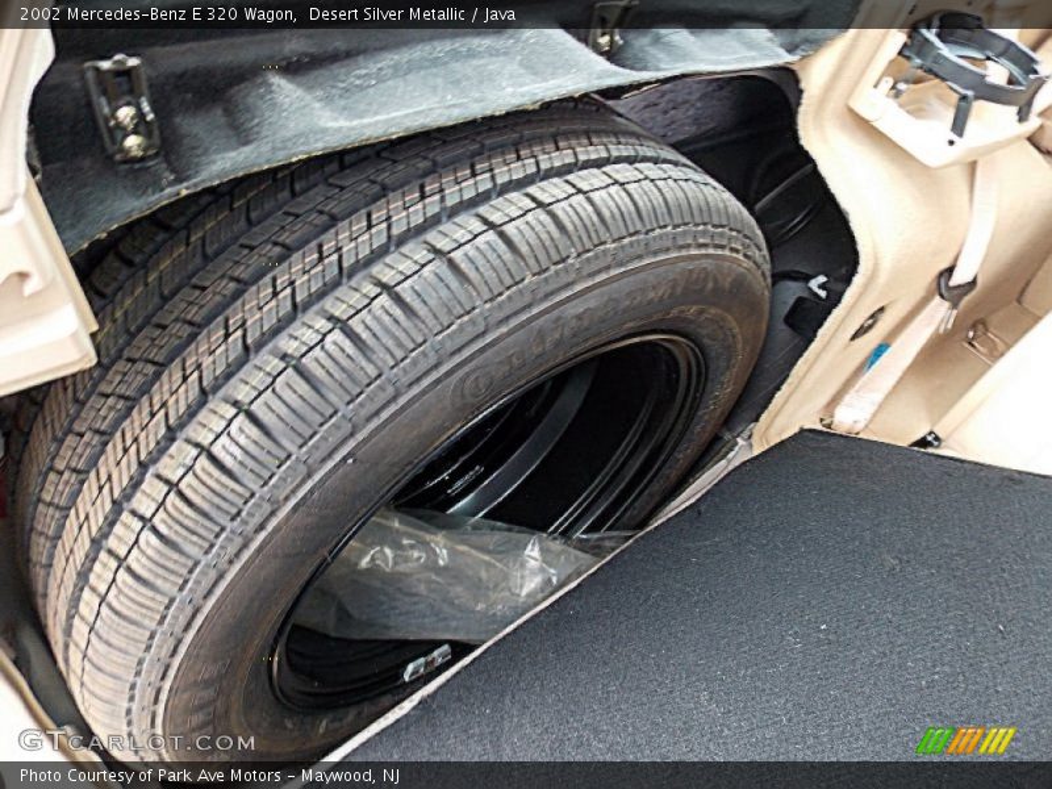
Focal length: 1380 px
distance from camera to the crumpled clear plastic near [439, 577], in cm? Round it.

Around 105 cm

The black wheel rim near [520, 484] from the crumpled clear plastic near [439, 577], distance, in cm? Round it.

Around 13 cm

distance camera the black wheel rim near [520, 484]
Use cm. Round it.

Around 114 cm

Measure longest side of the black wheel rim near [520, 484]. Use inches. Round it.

Around 17 in

